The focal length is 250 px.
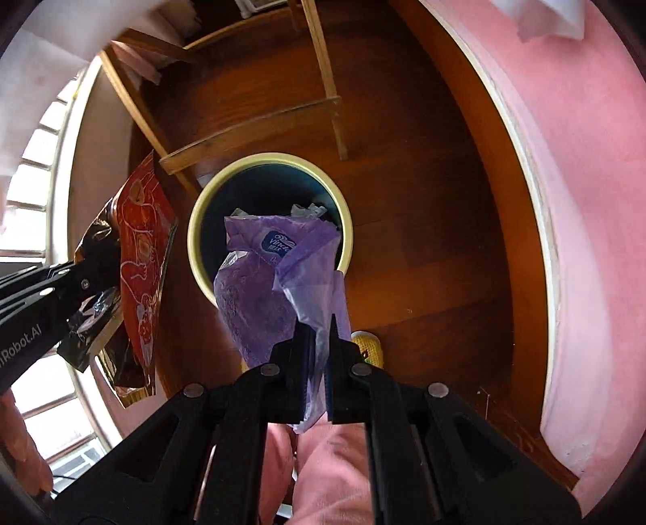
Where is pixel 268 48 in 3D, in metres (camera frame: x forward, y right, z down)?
(0.653, -0.173, -0.729)

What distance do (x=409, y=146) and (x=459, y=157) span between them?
0.472 ft

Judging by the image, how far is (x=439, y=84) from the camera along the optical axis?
55.9cm

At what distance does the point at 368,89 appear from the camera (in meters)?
0.589

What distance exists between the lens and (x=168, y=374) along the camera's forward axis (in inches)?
23.76

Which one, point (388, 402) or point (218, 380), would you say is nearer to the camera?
point (388, 402)

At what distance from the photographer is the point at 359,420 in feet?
0.215

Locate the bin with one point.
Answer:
(198, 226)

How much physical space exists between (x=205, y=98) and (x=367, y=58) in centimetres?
55.3

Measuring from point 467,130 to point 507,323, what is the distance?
0.546 m

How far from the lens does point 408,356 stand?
0.546 m

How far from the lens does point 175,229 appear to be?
637 mm

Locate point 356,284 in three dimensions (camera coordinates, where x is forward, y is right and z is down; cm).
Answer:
(57.2, 9.2, 7.4)

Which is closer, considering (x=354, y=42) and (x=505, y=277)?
(x=505, y=277)

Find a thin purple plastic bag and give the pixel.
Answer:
(259, 299)

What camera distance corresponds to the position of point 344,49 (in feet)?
1.988

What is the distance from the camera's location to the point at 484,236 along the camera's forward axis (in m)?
0.530

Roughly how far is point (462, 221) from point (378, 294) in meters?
0.281

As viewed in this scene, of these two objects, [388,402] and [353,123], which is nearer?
[388,402]
